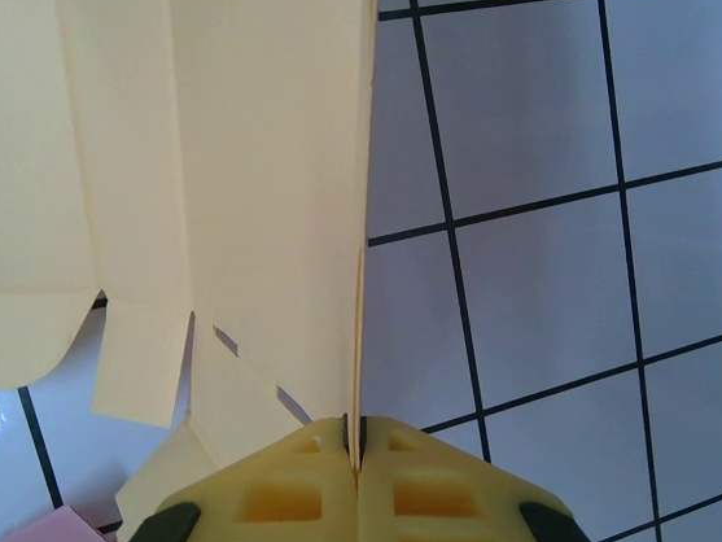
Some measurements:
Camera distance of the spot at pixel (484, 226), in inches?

10.0 inches.

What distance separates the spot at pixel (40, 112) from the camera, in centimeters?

18.5 centimeters.

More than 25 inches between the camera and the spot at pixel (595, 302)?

No.

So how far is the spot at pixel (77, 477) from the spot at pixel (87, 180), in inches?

5.1 inches.

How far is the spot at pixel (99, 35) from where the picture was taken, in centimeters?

18.4 centimeters.

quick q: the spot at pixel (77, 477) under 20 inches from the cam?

Yes.

